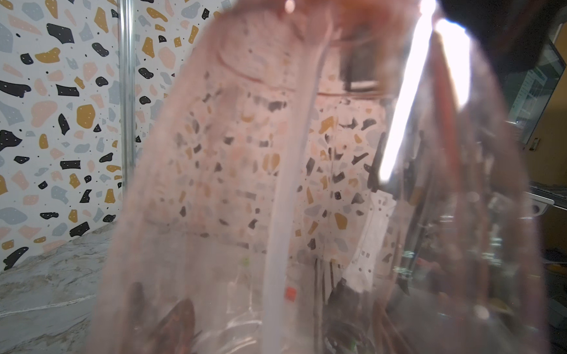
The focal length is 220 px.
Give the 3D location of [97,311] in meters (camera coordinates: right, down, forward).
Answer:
(-0.376, 0.254, 0.432)

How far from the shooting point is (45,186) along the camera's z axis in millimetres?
579

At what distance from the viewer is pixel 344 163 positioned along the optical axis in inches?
22.15

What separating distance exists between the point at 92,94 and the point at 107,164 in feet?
0.688

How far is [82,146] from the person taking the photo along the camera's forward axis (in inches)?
25.97

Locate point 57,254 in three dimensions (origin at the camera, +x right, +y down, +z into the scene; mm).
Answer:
(-590, 190, 566)

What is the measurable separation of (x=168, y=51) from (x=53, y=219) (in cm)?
58.7

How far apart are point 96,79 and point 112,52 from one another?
10.3 centimetres

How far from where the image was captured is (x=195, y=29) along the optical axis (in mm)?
757

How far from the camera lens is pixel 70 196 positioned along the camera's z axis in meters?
0.643

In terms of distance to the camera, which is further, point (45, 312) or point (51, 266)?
point (51, 266)

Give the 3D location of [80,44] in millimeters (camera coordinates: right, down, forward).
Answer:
(-558, -342, 620)

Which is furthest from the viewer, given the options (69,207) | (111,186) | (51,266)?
(111,186)

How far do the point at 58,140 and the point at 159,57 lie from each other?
1.254ft

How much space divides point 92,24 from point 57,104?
0.241 metres

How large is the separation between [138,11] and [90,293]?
2.536 feet

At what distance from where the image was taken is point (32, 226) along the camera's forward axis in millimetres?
558

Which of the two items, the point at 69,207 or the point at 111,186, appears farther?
the point at 111,186

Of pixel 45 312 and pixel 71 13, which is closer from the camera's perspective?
pixel 45 312

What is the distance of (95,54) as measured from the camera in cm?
66.3

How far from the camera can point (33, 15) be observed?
0.513m

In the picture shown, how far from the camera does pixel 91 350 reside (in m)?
0.370

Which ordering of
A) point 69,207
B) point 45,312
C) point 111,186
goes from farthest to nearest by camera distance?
point 111,186 → point 69,207 → point 45,312
